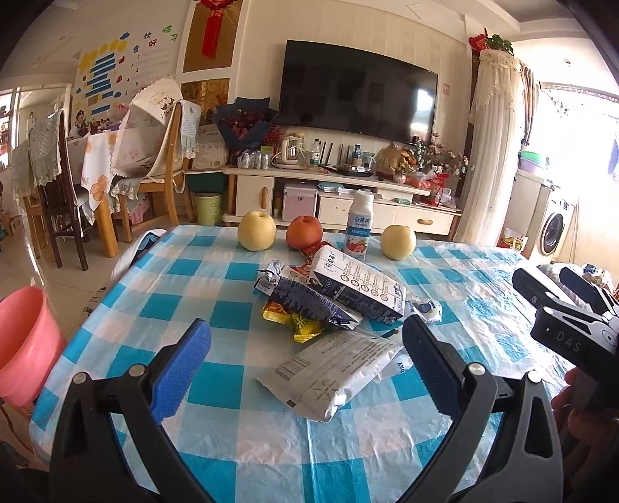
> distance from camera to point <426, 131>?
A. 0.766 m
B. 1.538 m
B. 1.538 m
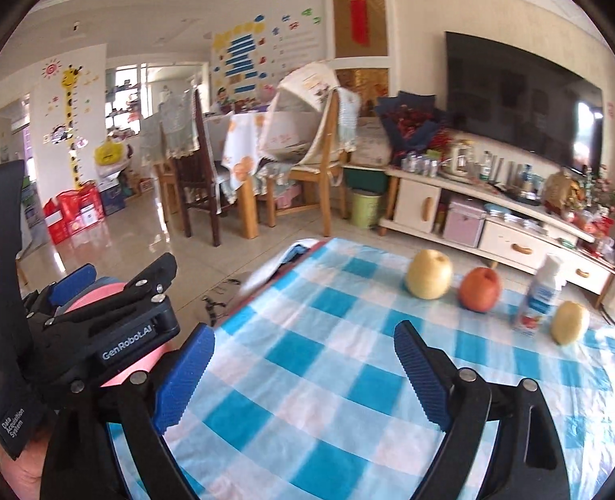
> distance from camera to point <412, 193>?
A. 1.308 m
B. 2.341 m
A. 1.308 m
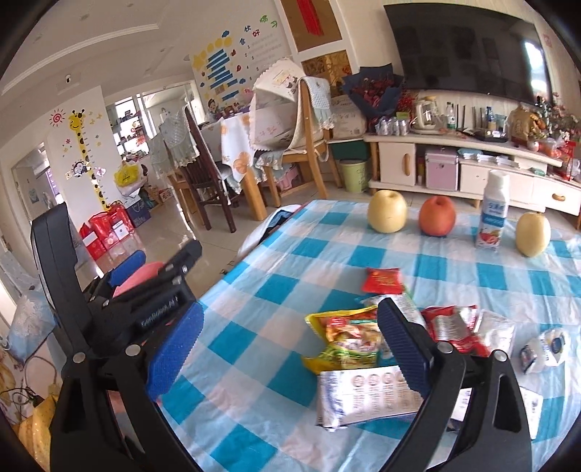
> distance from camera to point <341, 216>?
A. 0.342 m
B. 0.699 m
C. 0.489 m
C. 0.489 m
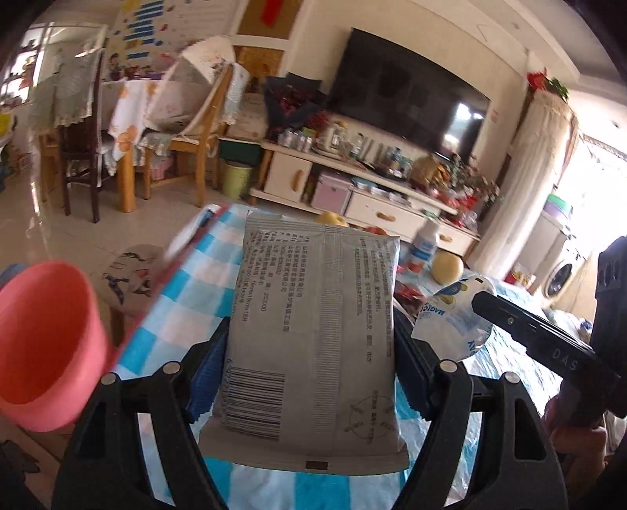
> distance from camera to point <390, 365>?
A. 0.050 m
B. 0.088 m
B. 0.088 m
